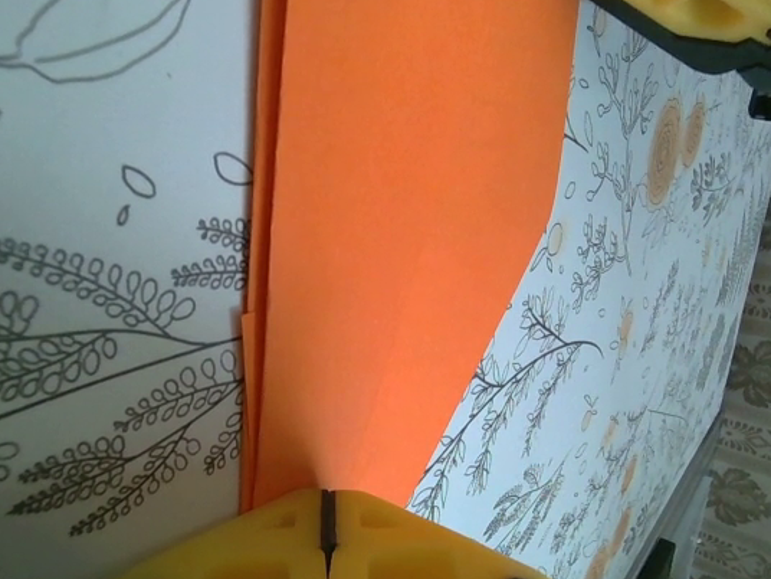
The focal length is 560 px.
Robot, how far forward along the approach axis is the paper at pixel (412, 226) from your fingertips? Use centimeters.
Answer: 2.4
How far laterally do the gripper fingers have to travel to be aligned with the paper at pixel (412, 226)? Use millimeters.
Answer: right by 15
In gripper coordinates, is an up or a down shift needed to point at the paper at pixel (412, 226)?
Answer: up
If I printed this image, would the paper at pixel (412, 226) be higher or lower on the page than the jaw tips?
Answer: higher
